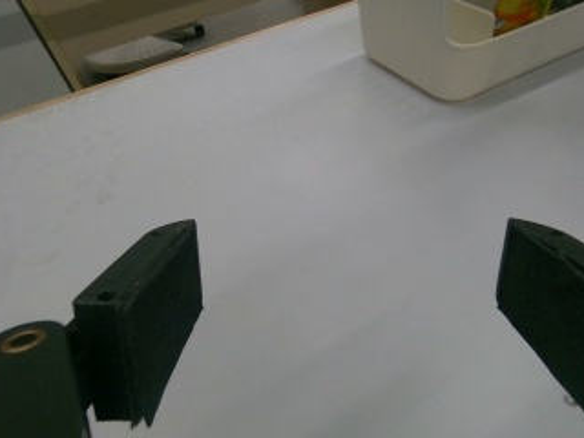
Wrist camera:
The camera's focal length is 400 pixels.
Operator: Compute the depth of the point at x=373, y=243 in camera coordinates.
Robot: ~8.7 in
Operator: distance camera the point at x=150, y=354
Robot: ~2.9 in
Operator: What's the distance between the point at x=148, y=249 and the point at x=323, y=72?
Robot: ~12.8 in
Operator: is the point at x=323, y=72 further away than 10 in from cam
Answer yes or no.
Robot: yes
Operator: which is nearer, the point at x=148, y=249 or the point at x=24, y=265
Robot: the point at x=148, y=249
